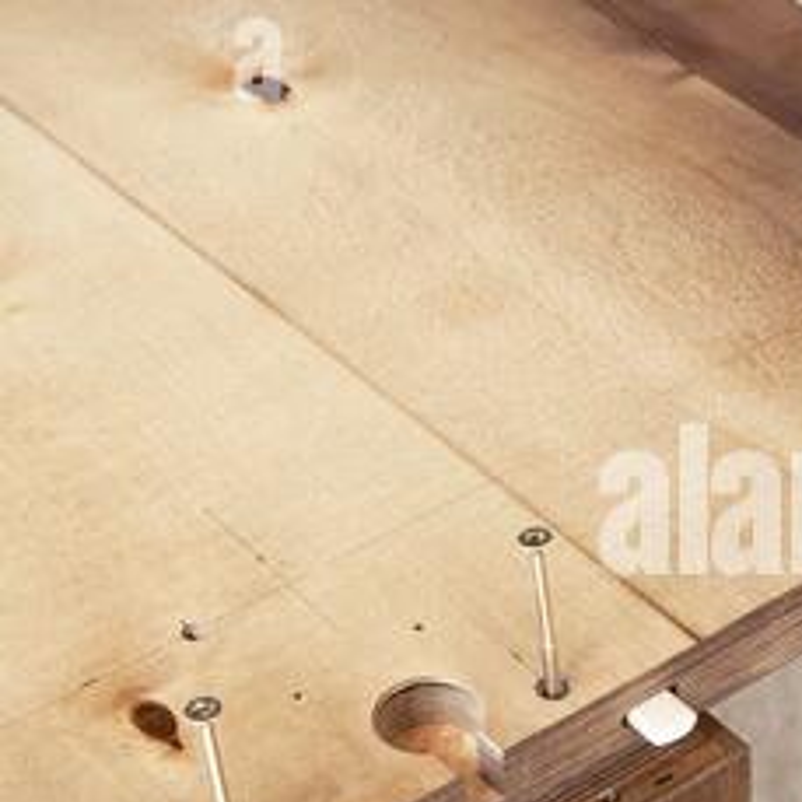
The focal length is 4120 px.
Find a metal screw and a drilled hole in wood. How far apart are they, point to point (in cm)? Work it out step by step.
Metal screw: pixel (218, 786), depth ≈ 74.6 cm
Drilled hole in wood: pixel (443, 733), depth ≈ 78.9 cm
Offset across the image ≈ 3.8 cm
Depth offset = 78.9 - 74.6 = 4.3 cm
Straight-line distance = √(offset across the image² + depth offset²) = √(3.8² + 4.3²) = 5.7 cm
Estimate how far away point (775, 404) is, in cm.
84.5
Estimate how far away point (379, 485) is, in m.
0.82
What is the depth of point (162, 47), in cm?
94.5
